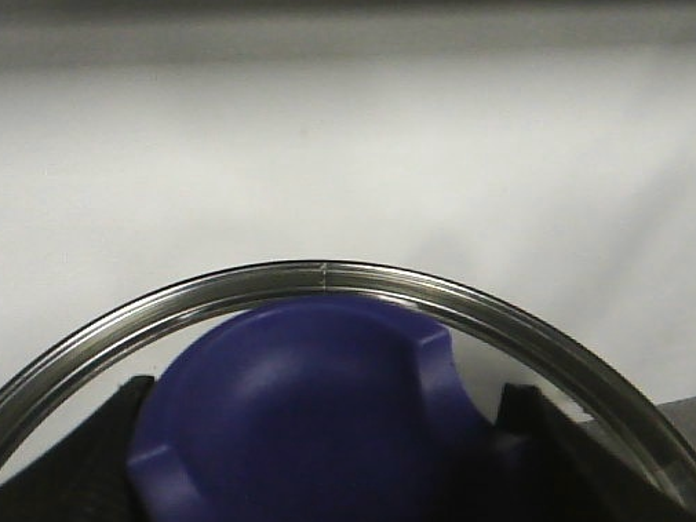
Is the point at [127, 72] more than 420 mm from where the picture was taken?
no

Is the point at [452, 457] more than 200 mm from where the picture was taken?
no

Is the point at [29, 98] more than 100 mm from where the picture was taken?
yes

Is the point at [516, 66] more than 200 mm from where the picture was taken?
yes

